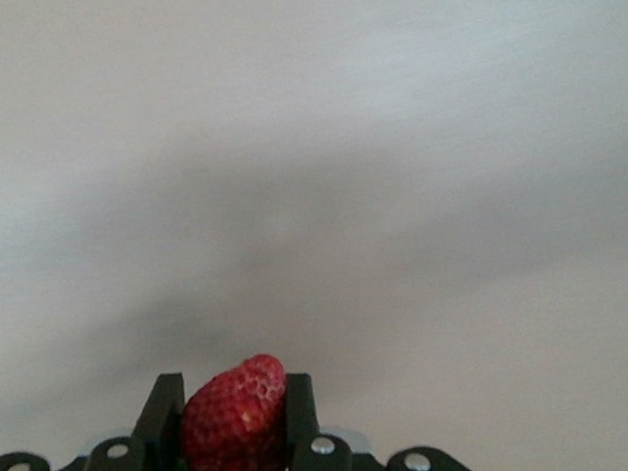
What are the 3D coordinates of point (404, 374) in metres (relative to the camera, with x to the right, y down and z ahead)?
(0.043, 0.067, 0.272)

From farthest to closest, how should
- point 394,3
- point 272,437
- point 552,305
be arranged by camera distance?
point 552,305 → point 394,3 → point 272,437

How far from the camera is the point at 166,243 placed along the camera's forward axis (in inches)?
10.35

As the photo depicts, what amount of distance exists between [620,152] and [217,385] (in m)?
0.204

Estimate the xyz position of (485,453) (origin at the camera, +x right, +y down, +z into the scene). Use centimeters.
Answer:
(8.3, 10.6, 27.8)

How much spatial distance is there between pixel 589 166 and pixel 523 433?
13.0cm

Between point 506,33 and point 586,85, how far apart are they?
0.041 meters

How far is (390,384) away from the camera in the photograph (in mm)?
273

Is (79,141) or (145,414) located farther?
(79,141)

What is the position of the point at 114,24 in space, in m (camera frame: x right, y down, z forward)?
(-0.093, -0.098, 0.242)

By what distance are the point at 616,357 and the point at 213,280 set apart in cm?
19.1

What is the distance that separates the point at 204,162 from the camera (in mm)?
254

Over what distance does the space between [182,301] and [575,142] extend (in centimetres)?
19.5

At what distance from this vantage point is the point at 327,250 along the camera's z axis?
0.260 meters

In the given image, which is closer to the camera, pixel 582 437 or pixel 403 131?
pixel 403 131

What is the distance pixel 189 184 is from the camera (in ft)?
0.841

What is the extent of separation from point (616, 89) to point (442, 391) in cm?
15.7

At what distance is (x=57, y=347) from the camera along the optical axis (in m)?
0.278

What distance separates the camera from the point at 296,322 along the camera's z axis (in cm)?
26.9

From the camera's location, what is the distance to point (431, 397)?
0.897ft

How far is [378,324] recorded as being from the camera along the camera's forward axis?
0.875 feet

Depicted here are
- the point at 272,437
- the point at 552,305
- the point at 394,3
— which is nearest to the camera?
the point at 272,437
